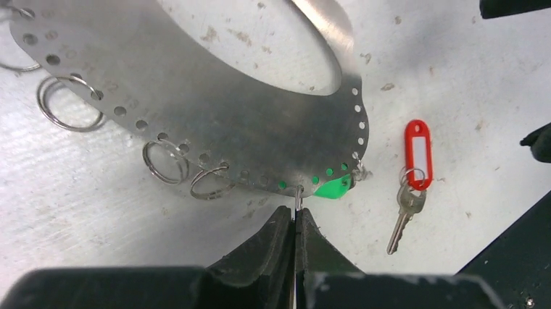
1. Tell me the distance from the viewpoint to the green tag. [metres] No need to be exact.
0.18 m.
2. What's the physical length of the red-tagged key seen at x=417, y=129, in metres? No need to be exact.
0.05 m.
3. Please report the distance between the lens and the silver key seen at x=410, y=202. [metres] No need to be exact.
0.22 m.
